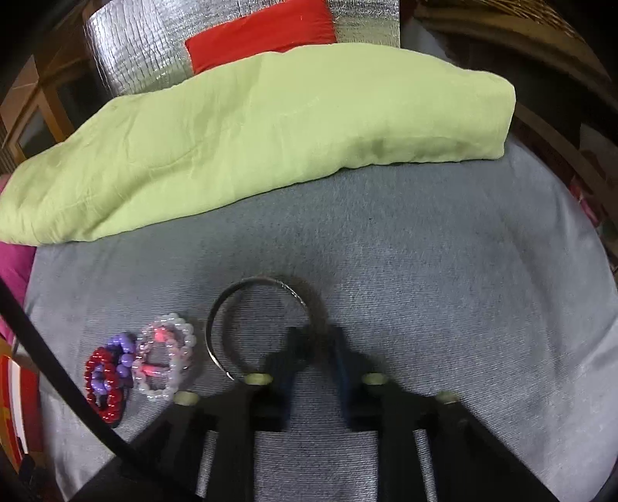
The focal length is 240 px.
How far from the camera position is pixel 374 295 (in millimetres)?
133

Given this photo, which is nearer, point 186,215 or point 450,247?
point 450,247

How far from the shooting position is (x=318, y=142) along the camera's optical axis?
0.17m

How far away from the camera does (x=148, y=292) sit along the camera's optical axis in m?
0.15

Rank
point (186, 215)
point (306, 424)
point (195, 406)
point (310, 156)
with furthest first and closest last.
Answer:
1. point (186, 215)
2. point (310, 156)
3. point (306, 424)
4. point (195, 406)

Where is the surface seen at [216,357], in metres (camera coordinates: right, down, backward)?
(-0.055, 0.049, -0.121)

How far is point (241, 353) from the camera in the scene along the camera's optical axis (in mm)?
123

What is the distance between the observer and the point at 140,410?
0.10 metres

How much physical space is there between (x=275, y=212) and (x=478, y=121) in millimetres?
206

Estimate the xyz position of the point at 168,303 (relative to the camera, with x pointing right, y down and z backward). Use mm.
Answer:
(-103, 23, -147)

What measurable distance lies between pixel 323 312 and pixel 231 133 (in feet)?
0.58

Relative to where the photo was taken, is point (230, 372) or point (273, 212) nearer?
point (230, 372)

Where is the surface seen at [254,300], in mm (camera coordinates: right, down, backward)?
(-35, 17, -139)

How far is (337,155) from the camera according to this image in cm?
17.0

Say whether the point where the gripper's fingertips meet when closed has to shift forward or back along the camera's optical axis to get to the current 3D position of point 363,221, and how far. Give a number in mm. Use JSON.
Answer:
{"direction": "forward", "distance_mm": 33}

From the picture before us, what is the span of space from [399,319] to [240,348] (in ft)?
0.30

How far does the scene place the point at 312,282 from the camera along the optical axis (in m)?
0.14

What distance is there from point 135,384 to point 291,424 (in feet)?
0.37

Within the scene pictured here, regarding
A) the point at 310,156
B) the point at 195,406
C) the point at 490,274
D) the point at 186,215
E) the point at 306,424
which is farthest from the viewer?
the point at 186,215

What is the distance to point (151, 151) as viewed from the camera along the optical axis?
0.17 m

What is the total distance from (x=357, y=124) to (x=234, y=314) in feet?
0.54

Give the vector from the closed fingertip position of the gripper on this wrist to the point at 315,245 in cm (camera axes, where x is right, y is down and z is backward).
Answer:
(0.0, -5.4, -2.6)

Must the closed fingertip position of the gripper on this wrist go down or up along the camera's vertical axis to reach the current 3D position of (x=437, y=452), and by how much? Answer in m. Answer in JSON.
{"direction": "down", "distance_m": 0.019}

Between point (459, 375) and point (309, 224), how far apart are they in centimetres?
13.7

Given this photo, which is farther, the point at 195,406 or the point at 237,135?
the point at 237,135

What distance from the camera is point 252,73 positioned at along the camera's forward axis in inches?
7.18

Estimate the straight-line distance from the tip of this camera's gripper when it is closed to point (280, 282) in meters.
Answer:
0.04
